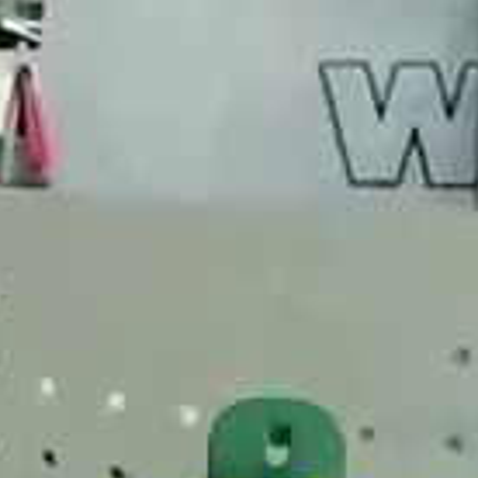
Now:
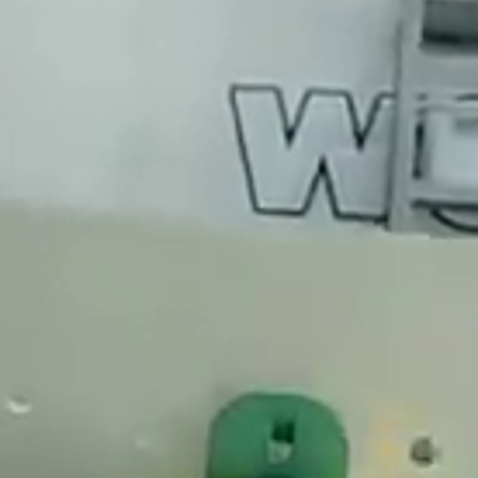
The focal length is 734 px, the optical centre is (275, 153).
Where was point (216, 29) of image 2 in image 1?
[303, 8]
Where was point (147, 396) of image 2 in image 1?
[275, 328]
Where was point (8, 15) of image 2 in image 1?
[97, 6]
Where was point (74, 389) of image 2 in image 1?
[226, 327]
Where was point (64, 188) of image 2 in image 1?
[163, 171]
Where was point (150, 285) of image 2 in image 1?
[276, 256]
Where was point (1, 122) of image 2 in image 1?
[98, 110]
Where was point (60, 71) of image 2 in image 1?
[153, 57]
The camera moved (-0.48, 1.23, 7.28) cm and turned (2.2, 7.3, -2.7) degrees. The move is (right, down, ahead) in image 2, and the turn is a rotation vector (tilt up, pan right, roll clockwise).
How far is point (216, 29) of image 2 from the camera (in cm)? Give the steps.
Match in image 1: (303, 8)
Lens distortion: small
Corrected for the turn = (303, 8) rotated by (-2.2, -7.3, 2.7) degrees = (216, 36)
Parallax in y = 36 - 29 = 7 px, too small to triangulate
Estimated depth ≈ 264.4 cm
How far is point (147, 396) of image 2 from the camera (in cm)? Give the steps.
Match in image 1: (275, 328)
Lens distortion: too large to triangulate
Estimated depth ≈ 12.9 cm
